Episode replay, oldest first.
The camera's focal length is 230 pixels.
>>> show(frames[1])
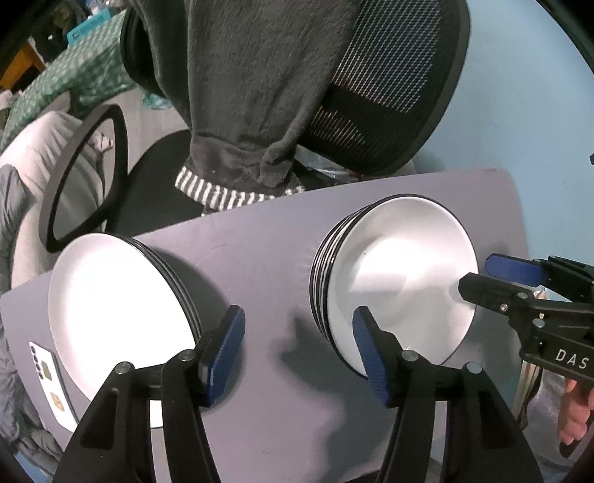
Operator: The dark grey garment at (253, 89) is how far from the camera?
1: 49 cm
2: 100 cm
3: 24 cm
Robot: 3
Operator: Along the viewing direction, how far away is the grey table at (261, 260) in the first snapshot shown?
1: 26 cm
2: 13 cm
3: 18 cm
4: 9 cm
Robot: 3
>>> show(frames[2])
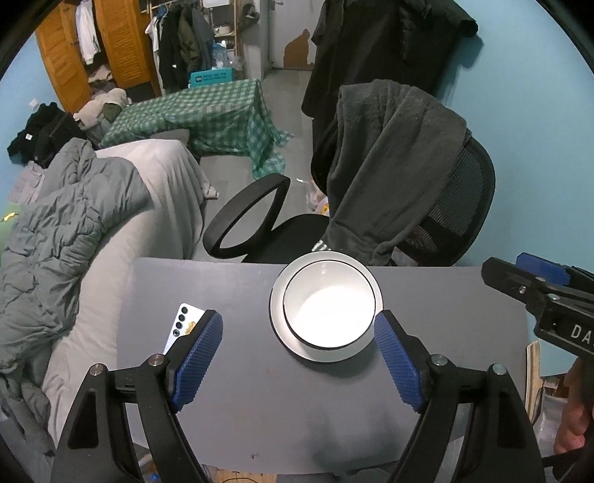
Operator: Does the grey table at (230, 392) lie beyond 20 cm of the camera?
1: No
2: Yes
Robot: 2
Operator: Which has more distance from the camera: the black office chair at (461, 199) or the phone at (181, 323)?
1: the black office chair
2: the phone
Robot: 1
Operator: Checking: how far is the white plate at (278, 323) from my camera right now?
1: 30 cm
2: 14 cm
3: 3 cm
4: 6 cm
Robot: 1
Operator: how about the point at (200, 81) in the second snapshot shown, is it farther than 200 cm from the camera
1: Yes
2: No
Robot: 2
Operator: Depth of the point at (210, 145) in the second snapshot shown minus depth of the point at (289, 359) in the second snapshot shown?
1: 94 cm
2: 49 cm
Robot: 1
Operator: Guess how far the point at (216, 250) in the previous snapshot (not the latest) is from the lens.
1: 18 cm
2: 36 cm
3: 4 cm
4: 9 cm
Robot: 1
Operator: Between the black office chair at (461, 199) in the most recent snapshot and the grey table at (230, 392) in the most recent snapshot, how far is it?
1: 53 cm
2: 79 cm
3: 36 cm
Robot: 1
